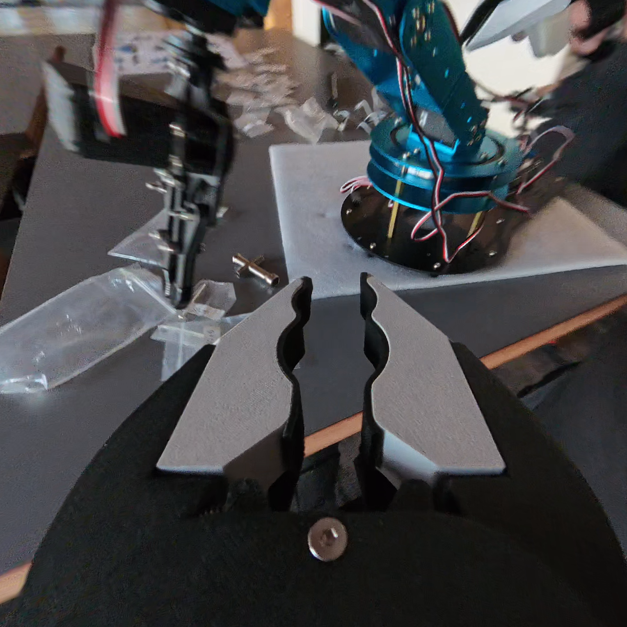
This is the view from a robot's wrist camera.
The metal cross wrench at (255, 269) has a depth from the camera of 10.4 in.
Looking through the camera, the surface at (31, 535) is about 6.2 in away.
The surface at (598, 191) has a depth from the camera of 50.0 in.
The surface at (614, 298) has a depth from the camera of 9.9 in.
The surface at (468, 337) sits 8.9 in from the camera.
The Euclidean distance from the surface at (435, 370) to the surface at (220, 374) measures 2.2 in.
